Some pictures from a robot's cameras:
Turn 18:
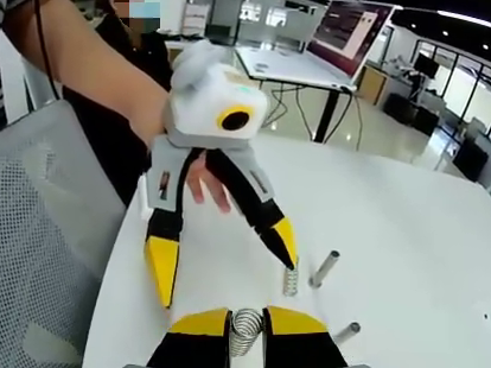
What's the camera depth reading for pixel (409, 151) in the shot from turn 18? 310.8 centimeters.
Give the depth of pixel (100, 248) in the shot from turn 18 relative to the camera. 25.8 centimeters.
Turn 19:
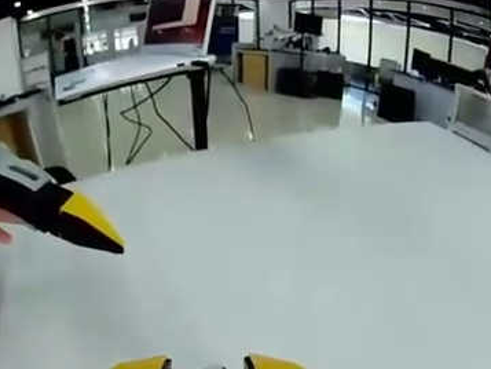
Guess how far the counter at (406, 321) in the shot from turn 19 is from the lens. 19.7 centimeters.
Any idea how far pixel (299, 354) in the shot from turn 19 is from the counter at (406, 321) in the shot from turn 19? 10.1 centimeters.
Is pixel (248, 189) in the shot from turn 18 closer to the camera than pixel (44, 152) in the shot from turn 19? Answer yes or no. Yes.
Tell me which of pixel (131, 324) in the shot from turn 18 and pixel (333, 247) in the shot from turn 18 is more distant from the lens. Pixel (333, 247) in the shot from turn 18.
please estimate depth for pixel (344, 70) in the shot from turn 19 491.2 centimeters.
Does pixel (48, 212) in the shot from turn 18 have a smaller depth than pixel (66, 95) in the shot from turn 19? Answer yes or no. Yes.
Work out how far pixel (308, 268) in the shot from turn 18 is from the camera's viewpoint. 29.3 centimeters.
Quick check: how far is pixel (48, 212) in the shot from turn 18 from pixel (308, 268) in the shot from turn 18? 30.1 centimeters.
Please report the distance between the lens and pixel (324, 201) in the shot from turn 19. 35.8 centimeters.
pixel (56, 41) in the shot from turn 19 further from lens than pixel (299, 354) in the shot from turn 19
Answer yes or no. Yes.
